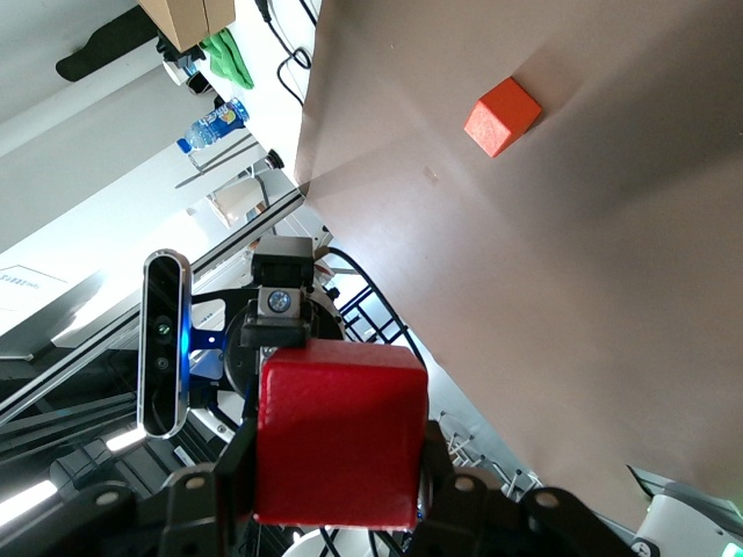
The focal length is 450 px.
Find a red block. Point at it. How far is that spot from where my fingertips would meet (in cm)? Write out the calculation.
Where the fingertips would meet: pixel (344, 443), depth ~ 16.4 cm
Red block: pixel (344, 405), depth ~ 13.6 cm
Forward = object depth - fingertip depth = 13.6 - 16.4 = -2.8 cm
Right of the fingertips ~ 0.2 cm
Down from the fingertips ~ -2.2 cm
Straight-line distance = sqrt(forward**2 + right**2 + down**2) = sqrt((-2.8)**2 + 0.2**2 + (-2.2)**2) = 3.6 cm
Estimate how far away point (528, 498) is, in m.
0.107
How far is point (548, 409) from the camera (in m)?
0.938
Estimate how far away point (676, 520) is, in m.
0.720
